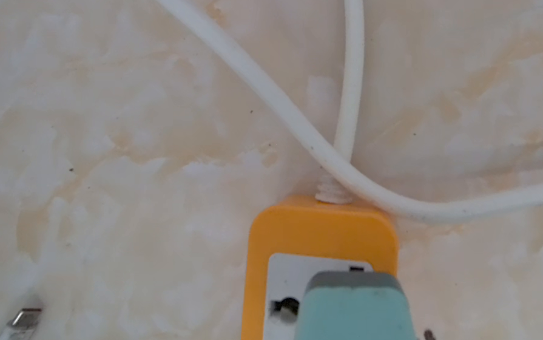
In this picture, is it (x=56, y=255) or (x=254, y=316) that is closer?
(x=254, y=316)

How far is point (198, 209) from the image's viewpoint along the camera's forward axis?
0.18 m

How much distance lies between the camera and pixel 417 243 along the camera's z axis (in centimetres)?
15.0

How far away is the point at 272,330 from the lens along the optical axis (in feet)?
0.47

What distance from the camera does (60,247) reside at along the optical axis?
193 millimetres

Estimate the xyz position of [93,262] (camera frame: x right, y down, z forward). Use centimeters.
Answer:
(-7.0, 3.5, 18.9)

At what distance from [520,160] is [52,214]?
7.53 inches

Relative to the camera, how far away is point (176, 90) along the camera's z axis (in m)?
0.18

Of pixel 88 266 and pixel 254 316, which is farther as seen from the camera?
pixel 88 266

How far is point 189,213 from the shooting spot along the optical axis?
17.7 cm

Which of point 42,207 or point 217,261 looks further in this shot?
point 42,207

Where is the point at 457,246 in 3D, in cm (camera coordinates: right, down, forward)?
(7.1, 2.7, 14.6)

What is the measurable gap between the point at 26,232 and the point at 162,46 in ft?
0.30

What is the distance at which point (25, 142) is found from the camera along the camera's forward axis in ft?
0.65

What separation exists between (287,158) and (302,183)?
0.01m

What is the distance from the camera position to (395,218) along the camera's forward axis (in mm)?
153

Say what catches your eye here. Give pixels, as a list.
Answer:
- thick white power cord (352,16)

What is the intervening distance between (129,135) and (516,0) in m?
0.16
